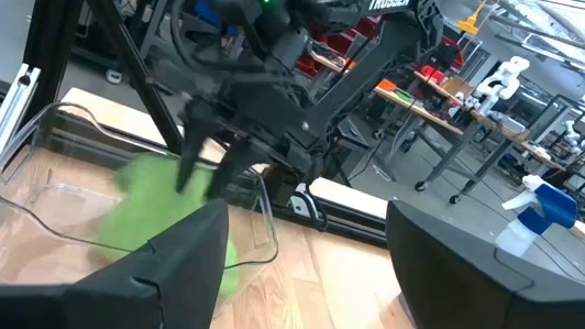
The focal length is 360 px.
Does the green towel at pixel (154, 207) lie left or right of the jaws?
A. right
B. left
B

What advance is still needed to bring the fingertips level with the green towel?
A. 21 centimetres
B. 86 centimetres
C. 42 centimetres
A

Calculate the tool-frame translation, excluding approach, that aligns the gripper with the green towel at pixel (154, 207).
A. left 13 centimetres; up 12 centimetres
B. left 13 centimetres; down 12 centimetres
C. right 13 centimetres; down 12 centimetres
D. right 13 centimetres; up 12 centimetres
B

